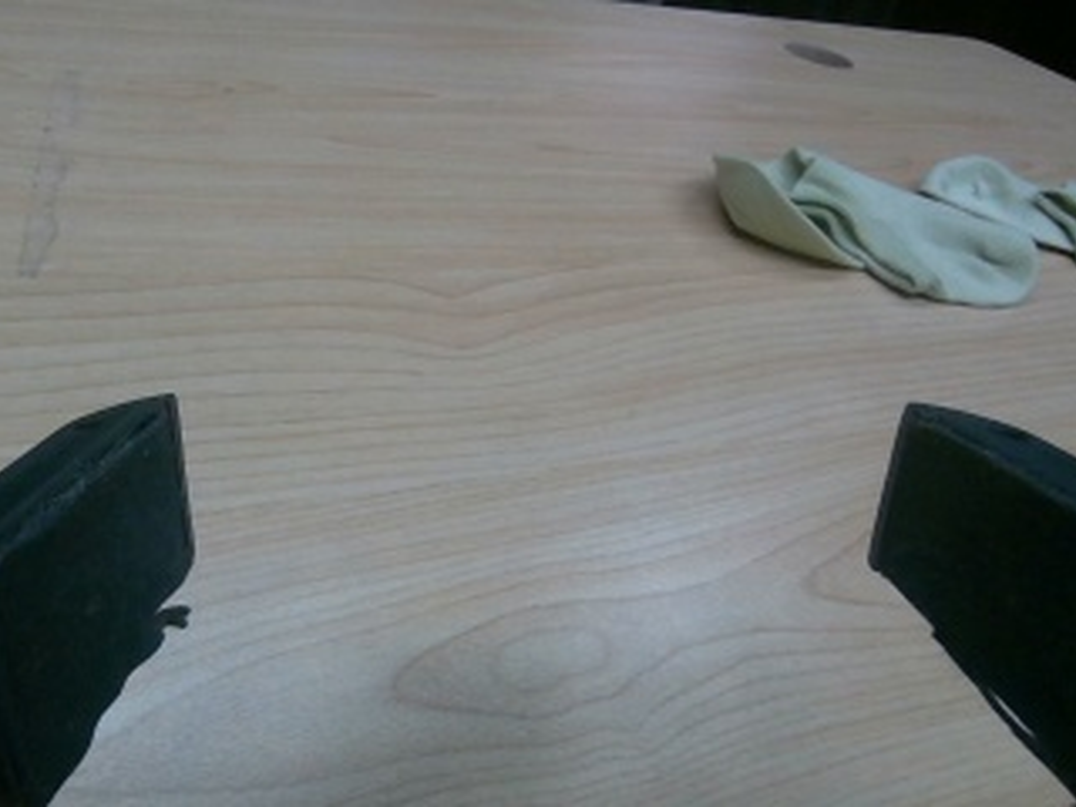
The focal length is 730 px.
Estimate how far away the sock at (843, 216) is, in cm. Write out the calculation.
Actual span ≈ 13.2 cm
Opposite edges: (717, 170), (1033, 285)
Span in pixels = √((1033 − 717)² + (285 − 170)²) = 336 px
Distance = focal length × actual span / span in pixels = 730 × 13.2 / 336 = 28.7 cm
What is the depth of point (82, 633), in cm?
6.7
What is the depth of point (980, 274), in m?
0.291
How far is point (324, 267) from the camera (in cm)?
23.2
